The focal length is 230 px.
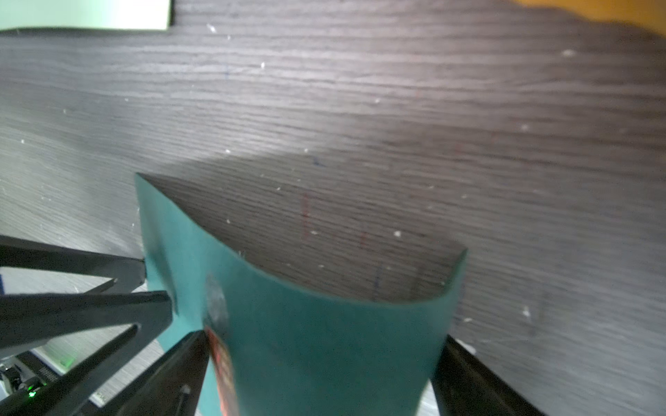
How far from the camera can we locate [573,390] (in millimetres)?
81

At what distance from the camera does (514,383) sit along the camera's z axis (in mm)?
87

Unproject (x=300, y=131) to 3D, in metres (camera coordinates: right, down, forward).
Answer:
(-0.009, -0.030, 0.096)

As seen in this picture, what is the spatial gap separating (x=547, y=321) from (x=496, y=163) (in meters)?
0.054

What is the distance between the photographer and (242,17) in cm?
9.3

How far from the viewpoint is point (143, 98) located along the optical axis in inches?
4.81

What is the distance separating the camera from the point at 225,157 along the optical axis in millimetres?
112

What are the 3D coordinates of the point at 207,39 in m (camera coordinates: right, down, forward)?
(-0.051, -0.069, 0.101)

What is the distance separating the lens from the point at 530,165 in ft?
0.237

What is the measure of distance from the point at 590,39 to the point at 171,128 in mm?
160

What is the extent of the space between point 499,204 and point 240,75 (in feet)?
0.359

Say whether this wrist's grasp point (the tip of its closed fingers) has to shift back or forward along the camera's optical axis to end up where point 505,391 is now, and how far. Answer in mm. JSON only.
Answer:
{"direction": "back", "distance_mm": 33}

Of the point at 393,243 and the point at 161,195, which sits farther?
the point at 161,195

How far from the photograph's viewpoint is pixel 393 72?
79 millimetres

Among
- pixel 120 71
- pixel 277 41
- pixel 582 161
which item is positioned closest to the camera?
pixel 582 161

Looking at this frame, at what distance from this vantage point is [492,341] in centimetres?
8.7

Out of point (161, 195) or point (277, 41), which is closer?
point (277, 41)

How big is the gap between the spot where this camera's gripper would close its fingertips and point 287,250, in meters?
0.041

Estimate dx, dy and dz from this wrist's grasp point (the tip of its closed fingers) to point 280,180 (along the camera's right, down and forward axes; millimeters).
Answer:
(-20, -62, 10)

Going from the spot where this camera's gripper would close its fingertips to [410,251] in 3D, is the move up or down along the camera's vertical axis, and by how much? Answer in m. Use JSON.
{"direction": "up", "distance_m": 0.035}

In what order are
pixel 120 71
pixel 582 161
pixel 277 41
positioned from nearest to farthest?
pixel 582 161 < pixel 277 41 < pixel 120 71

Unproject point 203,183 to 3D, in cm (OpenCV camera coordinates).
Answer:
(-6.2, -1.2, 12.0)

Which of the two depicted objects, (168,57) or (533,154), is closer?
(533,154)

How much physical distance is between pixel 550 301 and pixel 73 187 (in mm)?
277

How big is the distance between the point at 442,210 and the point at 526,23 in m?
0.055

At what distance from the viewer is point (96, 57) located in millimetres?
128

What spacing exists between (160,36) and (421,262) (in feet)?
0.493
